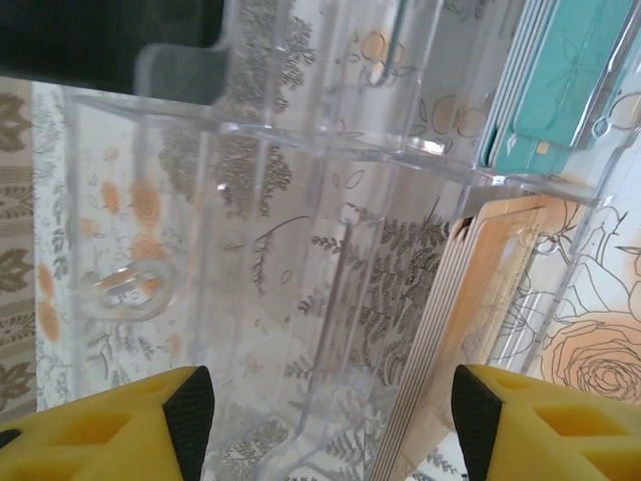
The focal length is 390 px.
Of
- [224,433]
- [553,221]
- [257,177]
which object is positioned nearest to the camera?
[553,221]

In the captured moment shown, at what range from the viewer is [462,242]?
84 mm

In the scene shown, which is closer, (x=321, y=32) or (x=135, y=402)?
(x=135, y=402)

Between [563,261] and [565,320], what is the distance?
0.020 m

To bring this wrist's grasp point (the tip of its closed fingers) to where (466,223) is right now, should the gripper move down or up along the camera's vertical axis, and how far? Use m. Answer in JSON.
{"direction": "up", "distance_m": 0.038}

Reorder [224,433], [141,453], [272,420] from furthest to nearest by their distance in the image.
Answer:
[224,433] → [272,420] → [141,453]

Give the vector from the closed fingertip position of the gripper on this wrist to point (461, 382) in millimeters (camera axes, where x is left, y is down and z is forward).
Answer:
(-29, -3, -8)

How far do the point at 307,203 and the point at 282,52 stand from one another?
64mm

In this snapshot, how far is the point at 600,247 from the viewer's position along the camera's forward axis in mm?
116

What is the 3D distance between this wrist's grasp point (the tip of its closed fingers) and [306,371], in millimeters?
101

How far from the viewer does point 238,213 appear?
0.194m

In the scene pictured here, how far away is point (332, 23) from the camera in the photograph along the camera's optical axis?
0.487ft

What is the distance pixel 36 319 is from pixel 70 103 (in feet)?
0.719

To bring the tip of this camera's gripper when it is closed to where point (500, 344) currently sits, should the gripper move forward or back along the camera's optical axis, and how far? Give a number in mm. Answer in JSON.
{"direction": "forward", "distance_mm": 43}

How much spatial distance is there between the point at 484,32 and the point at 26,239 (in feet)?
1.371

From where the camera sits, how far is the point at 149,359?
0.267 m

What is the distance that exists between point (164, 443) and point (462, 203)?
7.6 cm

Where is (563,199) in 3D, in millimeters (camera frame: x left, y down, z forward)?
(-73, -13, 118)

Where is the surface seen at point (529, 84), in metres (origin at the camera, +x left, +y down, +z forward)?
(-0.039, -0.029, 0.073)

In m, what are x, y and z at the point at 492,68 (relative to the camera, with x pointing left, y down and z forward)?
(-0.053, -0.055, 0.123)

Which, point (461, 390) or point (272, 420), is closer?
point (461, 390)

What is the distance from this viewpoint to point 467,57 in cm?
12.6

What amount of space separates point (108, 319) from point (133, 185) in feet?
0.371

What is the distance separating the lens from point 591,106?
0.318 ft

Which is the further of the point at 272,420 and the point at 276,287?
the point at 272,420

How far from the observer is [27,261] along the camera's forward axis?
37.6cm

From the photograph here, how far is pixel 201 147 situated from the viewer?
0.199m
